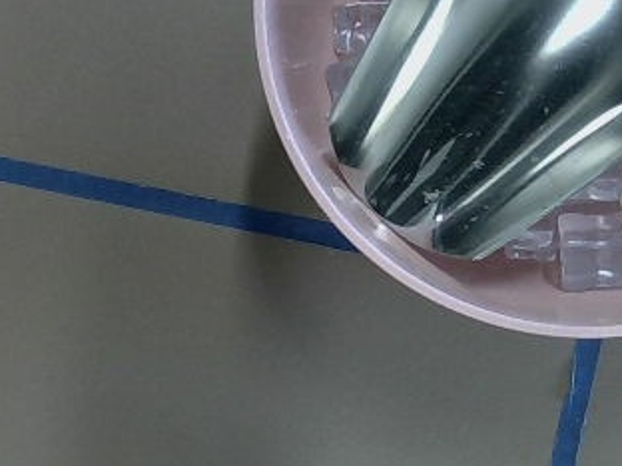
Operator: Say the depth of the spot at [599, 269].
A) 0.68 metres
B) 1.45 metres
C) 0.32 metres
Robot: C
Operator: What distance is the spot at [66, 182] from the camera at?
A) 0.27 metres
B) 0.19 metres
C) 0.38 metres
D) 0.13 metres
Robot: C
Operator: Tell me the distance from the viewpoint to the spot at [391, 297].
A) 0.74 metres
B) 0.37 metres
Robot: B
Operator: How far into the scene is the spot at [172, 309], counting from the camera?
A) 0.61 metres
B) 0.23 metres
C) 0.38 metres
Robot: C
Operator: If I drew a straight line from the spot at [315, 409] to the spot at [66, 182], how long would it be?
A) 0.08 metres
B) 0.14 metres
Robot: B
Operator: Judging from the image, how far is the spot at [599, 269] from the spot at [198, 152]?
A) 0.02 metres
B) 0.08 metres
C) 0.04 metres
D) 0.16 metres
Robot: D
Operator: how far is it the spot at [391, 297] to the spot at [256, 335]
A) 0.06 metres
B) 0.11 metres
Robot: A
Operator: Does the gap between the lens and the spot at [315, 409] exceed 0.71 metres?
A) No
B) Yes
Robot: A
